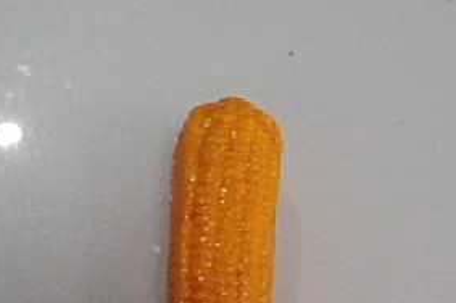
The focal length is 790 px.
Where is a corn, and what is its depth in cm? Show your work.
Position in the image: (229, 142)
Endpoints: (170, 265), (272, 272)
Size in the image = √((272 − 170)² + (272 − 265)²) = 102 px
Actual size ≈ 3.9 cm
Depth = focal length × actual size ÷ size in the image = 790 × 3.9 ÷ 102 = 30.2 cm
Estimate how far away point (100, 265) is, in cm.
33.7
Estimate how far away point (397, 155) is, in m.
0.37
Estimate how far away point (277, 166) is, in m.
0.33
